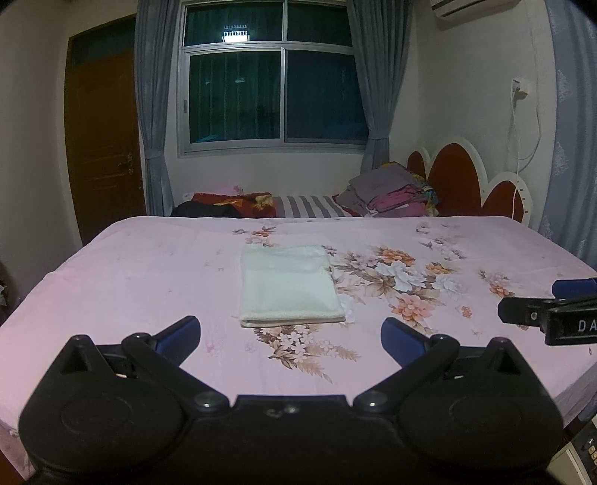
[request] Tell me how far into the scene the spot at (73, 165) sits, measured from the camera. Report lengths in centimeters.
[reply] 180.5
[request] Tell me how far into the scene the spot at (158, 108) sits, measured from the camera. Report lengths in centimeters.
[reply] 174.3
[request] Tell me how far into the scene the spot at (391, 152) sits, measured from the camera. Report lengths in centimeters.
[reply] 222.6
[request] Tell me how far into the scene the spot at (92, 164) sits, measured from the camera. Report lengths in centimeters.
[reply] 184.3
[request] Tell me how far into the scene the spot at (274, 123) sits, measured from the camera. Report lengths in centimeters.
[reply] 211.7
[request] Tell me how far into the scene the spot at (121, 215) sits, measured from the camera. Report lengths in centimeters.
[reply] 206.7
